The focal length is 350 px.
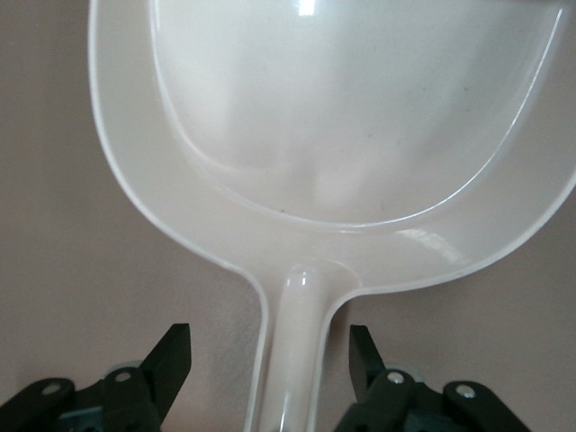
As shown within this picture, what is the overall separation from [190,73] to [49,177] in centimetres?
11.8

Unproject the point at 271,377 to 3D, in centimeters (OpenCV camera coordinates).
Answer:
(-0.9, 6.9, 15.2)

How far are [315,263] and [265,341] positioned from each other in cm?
4.3

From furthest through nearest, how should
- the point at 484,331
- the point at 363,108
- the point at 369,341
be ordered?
the point at 484,331 → the point at 363,108 → the point at 369,341

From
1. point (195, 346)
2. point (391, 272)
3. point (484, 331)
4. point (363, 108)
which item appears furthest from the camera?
point (195, 346)

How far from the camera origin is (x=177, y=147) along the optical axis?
0.624 ft

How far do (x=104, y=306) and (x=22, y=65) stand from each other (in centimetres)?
16.0

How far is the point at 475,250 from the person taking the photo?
162 millimetres

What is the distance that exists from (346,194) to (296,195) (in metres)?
0.03

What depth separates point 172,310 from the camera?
0.23 metres

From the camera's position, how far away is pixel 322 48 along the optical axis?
18.5 centimetres

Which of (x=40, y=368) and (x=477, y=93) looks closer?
(x=477, y=93)

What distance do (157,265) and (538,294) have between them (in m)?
0.23

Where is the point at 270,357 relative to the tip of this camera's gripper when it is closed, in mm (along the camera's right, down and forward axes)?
(1, 0, -7)

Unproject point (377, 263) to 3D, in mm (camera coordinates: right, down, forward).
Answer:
(43, 21, 172)

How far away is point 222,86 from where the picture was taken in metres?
0.19

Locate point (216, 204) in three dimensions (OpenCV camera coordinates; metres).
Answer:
(-0.040, -0.008, 0.186)

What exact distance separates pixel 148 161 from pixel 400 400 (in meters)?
0.14

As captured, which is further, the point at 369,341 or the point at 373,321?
the point at 373,321

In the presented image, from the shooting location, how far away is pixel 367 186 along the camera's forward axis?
0.637 ft

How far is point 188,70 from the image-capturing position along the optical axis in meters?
0.19

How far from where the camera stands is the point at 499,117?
0.593 feet

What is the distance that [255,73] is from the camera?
19.1 cm

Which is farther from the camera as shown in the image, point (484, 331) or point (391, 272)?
point (484, 331)

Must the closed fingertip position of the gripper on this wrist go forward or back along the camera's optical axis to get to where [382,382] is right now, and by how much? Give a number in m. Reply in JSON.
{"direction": "back", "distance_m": 0.056}

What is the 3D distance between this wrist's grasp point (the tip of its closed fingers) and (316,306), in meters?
0.03

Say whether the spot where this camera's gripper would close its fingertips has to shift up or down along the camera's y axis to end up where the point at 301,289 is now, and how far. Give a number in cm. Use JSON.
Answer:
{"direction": "up", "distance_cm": 3.0}
